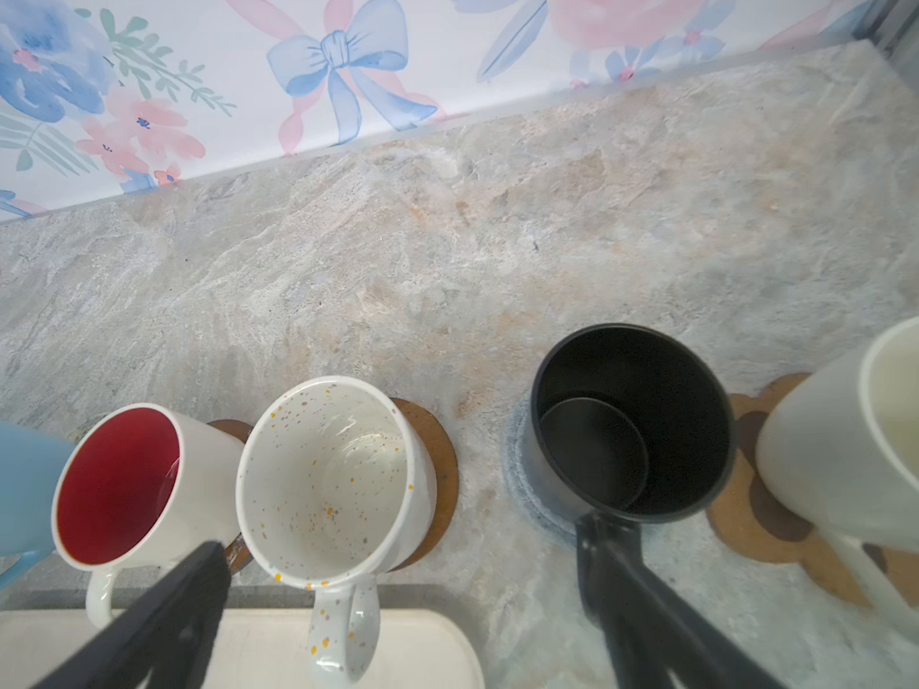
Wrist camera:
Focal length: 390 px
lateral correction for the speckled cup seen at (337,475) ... left
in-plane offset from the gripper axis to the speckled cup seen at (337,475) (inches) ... 2 left; 4 down
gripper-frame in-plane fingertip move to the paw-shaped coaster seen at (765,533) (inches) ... 8 right; 4 down
